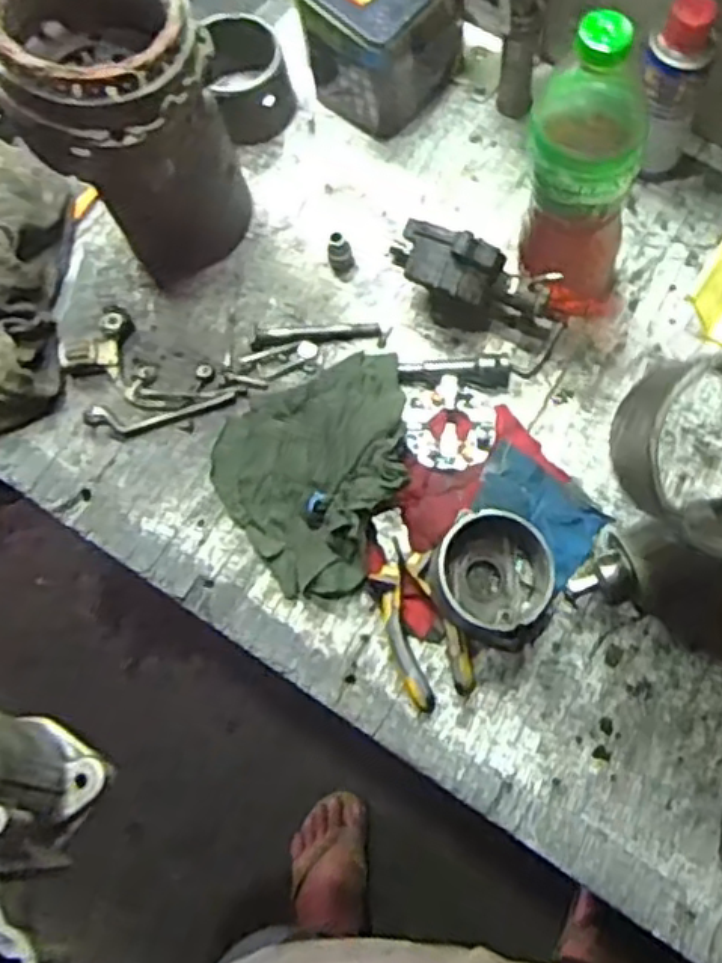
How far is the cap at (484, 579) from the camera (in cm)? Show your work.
Opposite edges: (491, 508), (491, 647)
Actual size across the line of sight ~ 9.9 cm
Apparent size = 647 - 508 = 139 px
Focal length ~ 880 px
Distance = focal length * actual size / apparent size = 880 * 9.9 / 139 = 62.7 cm
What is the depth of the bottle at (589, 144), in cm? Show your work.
Opposite edges: (610, 8), (558, 308)
Actual size across the line of sight ~ 21.5 cm
Apparent size = sqrt((610 - 558)**2 + (308 - 8)**2) = 304 px
Distance = focal length * actual size / apparent size = 880 * 21.5 / 304 = 62.2 cm
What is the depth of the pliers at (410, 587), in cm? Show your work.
Opposite edges: (392, 511), (461, 696)
Actual size across the line of sight ~ 14.3 cm
Apparent size = sqrt((461 - 392)**2 + (696 - 511)**2) = 197 px
Distance = focal length * actual size / apparent size = 880 * 14.3 / 197 = 63.9 cm
